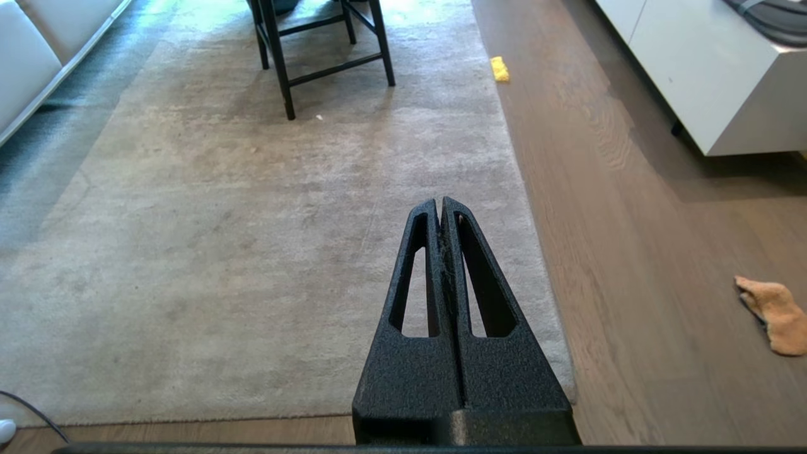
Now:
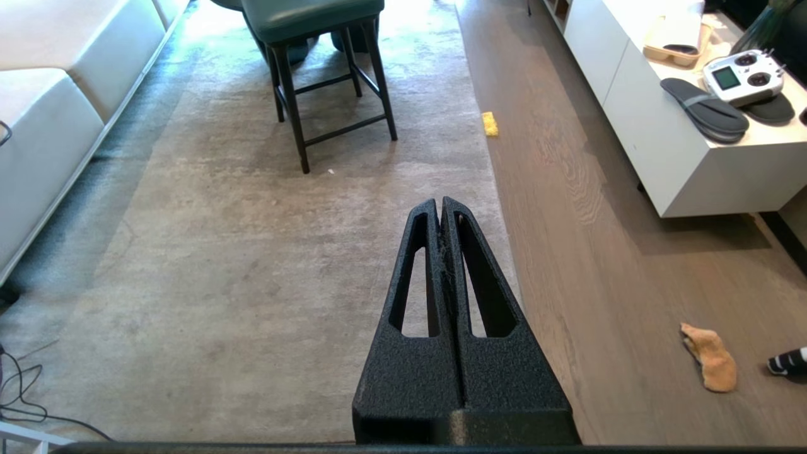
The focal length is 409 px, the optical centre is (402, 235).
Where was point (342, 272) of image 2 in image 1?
[328, 222]
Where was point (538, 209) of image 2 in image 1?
[557, 154]
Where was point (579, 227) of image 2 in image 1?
[606, 173]
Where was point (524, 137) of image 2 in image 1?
[539, 82]
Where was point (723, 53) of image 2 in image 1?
out of view
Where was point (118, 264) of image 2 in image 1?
[69, 216]
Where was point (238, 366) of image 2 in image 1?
[201, 326]
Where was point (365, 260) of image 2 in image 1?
[356, 209]
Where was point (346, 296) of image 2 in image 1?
[333, 248]
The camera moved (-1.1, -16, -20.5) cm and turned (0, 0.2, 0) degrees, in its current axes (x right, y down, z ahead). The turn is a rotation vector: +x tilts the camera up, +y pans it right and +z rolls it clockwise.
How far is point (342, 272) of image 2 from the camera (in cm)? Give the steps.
Same point in image 1: (328, 222)
Lens distortion: small
Without the rotation = (328, 222) rotated by (0, -0.2, 0) degrees = (327, 222)
Shift in y = 222 - 272 = -50 px
Pixels from centre = 222 - 235 = -13 px
Depth = (focal length · move down - pixels from centre · move ahead) / shift = (409 · (-16) - (-13) · (-20.5)) / (-50) = (-6544 - 266.5) / (-50) = -6810.5 / (-50) = 136.2 cm
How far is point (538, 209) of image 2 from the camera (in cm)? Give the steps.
Same point in image 1: (557, 154)
Lens distortion: small
Without the rotation = (557, 154) rotated by (0, -0.2, 0) degrees = (555, 154)
Shift in y = 154 - 209 = -55 px
Pixels from centre = 154 - 235 = -81 px
Depth = (focal length · move down - pixels from centre · move ahead) / shift = (409 · (-16) - (-81) · (-20.5)) / (-55) = (-6544 - 1660.5) / (-55) = -8204.5 / (-55) = 149.2 cm
